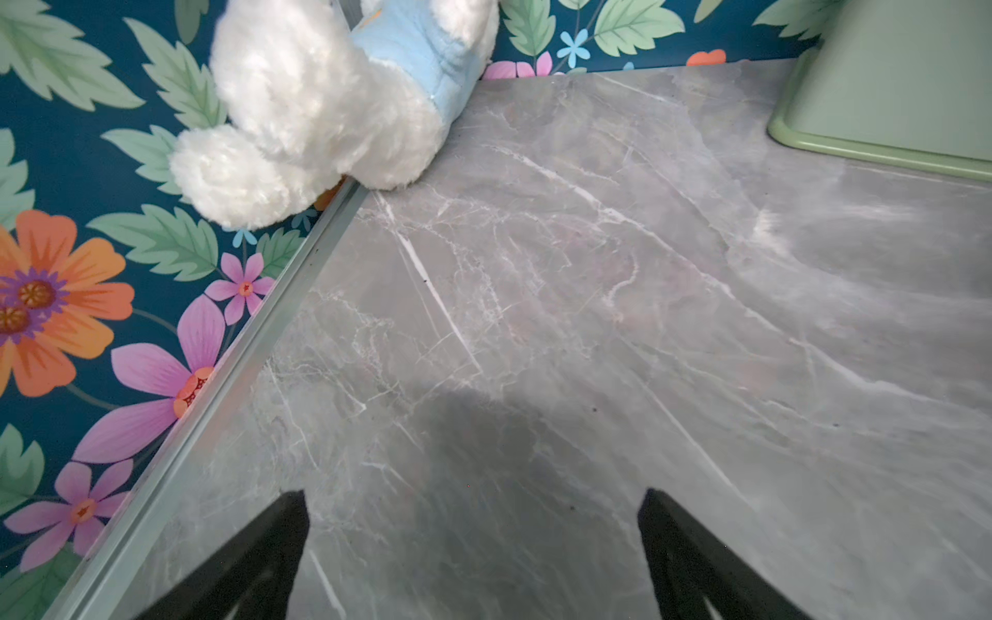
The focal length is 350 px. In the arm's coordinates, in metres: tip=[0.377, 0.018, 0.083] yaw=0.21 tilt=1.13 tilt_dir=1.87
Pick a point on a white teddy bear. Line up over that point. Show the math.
White teddy bear: at (321, 107)
Going straight down, the gripper lands at: (511, 541)
Gap right in the image ≈ -0.094 m
Gap up in the image ≈ 0.206 m
Image right, in the arm's axes = (cos(yaw), sin(yaw)) = (cos(0.21), sin(0.21)) = (0.978, 0.208)
Image up, in the arm's axes = (-sin(yaw), cos(yaw)) = (-0.208, 0.978)
Move = gap right * image right + gap up * image up = -0.094 * (0.978, 0.208) + 0.206 * (-0.208, 0.978) = (-0.135, 0.182) m
Target = tip + move = (0.377, 0.018) + (-0.135, 0.182) = (0.242, 0.200) m
Distance to move = sqrt((-0.135)^2 + 0.182^2) = 0.227 m
Lined up before moving (within 0.02 m)? 0.227 >= 0.02, so no
